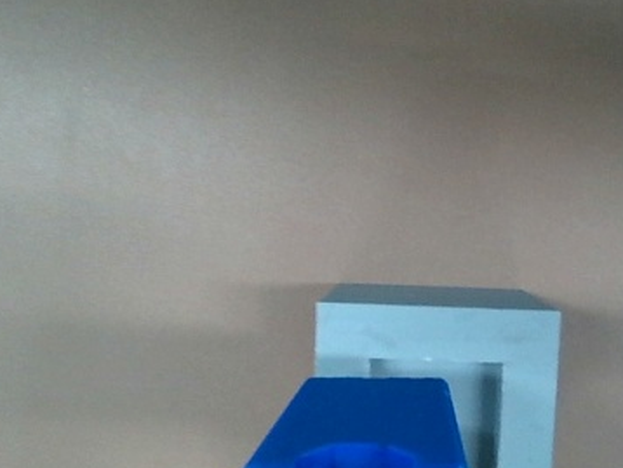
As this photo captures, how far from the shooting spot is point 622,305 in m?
0.307

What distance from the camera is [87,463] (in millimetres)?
340

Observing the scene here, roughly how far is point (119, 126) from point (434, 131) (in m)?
0.149

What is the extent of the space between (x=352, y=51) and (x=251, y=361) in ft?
0.512

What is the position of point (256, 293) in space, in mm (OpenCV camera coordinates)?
(-25, 29, 330)

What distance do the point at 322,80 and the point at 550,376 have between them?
17.4 cm

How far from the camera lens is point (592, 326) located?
1.014 feet

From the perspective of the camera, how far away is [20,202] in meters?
0.343

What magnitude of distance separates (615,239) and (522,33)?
10.8cm

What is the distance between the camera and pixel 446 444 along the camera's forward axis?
145mm

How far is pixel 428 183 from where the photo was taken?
319 mm

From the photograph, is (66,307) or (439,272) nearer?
(439,272)

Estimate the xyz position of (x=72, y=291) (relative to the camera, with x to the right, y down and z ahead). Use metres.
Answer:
(-0.113, 0.028, 0.340)

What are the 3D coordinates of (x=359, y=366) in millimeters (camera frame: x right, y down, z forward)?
(18, 49, 245)

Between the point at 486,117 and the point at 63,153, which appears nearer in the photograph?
the point at 486,117

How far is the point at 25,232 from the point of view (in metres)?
0.343

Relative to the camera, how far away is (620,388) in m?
0.307

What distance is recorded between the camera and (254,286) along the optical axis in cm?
33.0

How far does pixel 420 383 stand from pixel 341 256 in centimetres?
13.3
